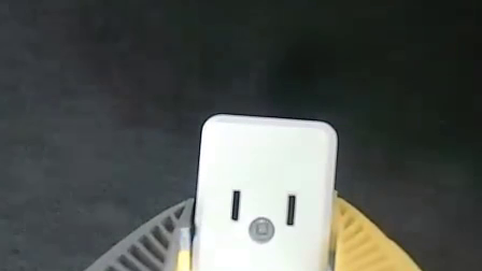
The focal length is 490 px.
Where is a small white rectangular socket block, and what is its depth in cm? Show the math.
Pixel: (267, 168)
Edge pixels: (194, 242), (327, 253)
Size in pixels = √((327 − 194)² + (253 − 242)²) = 133 px
Real size ≈ 3.2 cm
Depth = focal length × real size / size in pixels = 490 × 3.2 / 133 = 11.8 cm
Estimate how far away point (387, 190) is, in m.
0.16
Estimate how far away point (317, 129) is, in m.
0.12
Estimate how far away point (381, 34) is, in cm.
13.7
